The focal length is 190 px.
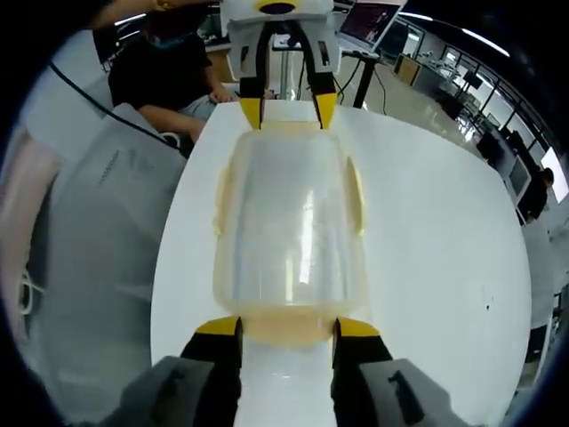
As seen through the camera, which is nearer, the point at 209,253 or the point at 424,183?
the point at 209,253

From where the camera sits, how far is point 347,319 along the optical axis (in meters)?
0.10

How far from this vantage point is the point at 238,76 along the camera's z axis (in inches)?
5.28

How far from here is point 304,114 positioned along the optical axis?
34.8 centimetres

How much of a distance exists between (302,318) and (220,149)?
0.29 m

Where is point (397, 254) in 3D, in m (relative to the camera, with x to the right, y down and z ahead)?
(0.157, 0.038, 0.227)

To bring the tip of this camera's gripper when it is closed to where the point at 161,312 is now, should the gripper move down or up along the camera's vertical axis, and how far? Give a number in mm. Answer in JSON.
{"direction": "down", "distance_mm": 52}

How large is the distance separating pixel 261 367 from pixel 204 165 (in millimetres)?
303

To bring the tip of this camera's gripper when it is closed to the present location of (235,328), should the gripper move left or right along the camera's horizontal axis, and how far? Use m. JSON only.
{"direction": "left", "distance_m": 0.039}

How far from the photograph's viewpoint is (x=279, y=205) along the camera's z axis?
195 millimetres

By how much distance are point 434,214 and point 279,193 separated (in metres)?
0.28

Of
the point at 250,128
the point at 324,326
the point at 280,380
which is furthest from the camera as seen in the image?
the point at 250,128

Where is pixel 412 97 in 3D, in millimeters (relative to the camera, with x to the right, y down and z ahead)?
(2415, -2479, 2272)

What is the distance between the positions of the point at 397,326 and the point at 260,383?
0.598 ft

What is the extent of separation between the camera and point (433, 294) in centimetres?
20.2

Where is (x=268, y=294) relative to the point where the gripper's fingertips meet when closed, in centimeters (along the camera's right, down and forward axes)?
(-2.7, 0.5, 3.5)

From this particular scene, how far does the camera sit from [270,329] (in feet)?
0.36

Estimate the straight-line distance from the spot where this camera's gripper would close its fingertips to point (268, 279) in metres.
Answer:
0.05

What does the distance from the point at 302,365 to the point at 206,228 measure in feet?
0.68

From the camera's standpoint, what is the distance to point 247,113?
0.17 m

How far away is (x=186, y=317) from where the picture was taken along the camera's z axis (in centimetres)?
18.2

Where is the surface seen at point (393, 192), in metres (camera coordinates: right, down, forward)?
(0.179, -0.059, 0.271)

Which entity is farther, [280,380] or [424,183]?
[424,183]

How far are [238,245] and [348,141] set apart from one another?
281mm

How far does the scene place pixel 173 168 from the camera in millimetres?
275

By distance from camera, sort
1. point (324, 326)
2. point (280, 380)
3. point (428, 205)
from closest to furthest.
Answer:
1. point (324, 326)
2. point (280, 380)
3. point (428, 205)

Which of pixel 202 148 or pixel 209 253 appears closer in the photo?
pixel 209 253
